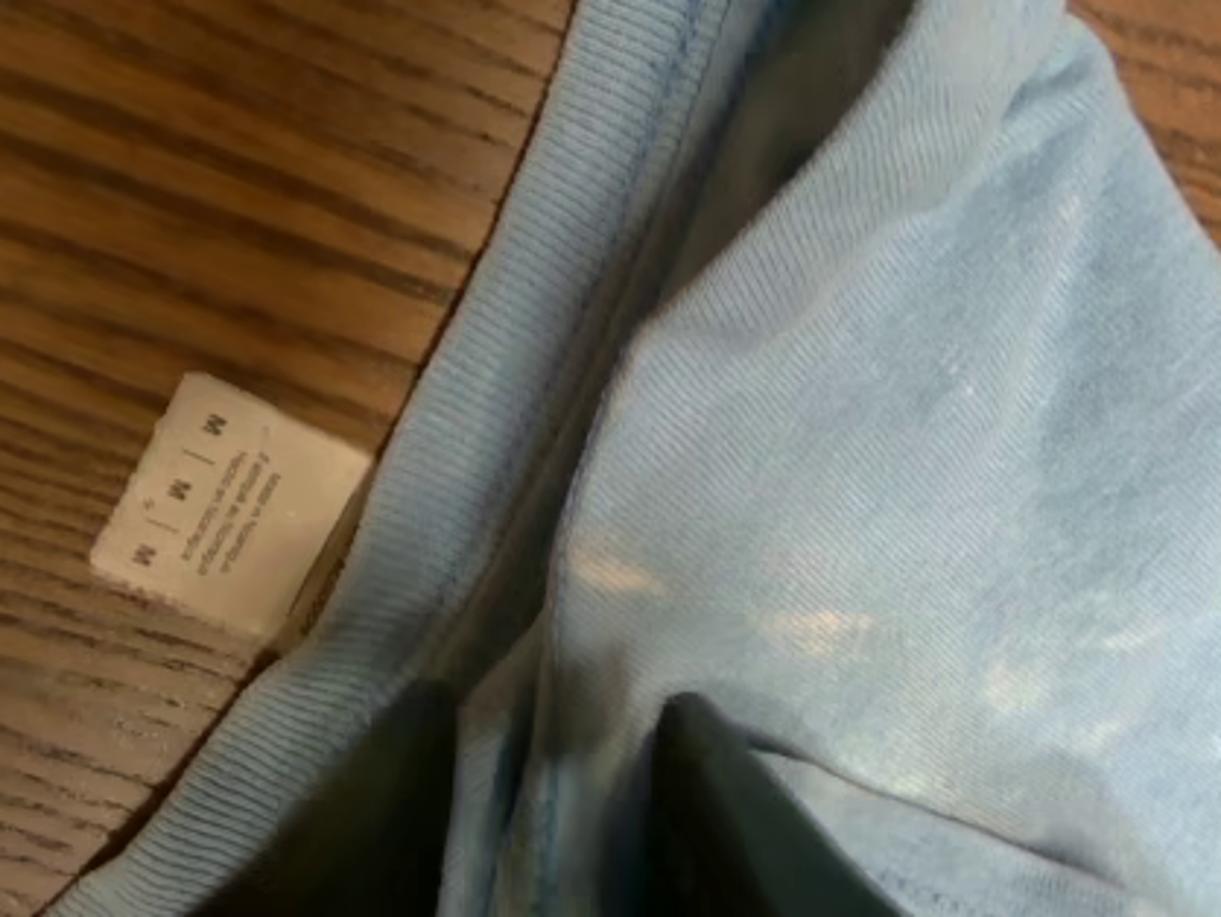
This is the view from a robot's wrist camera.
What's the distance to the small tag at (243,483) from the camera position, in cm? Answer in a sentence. The small tag at (243,483) is at a depth of 11.1 centimeters.
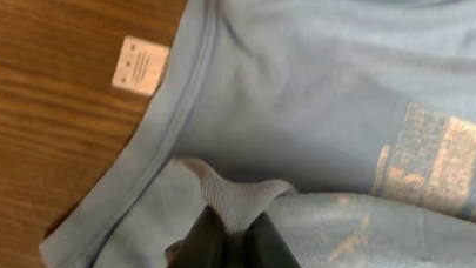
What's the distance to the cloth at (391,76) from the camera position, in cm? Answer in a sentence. The cloth at (391,76) is at a depth of 20.9 centimeters.
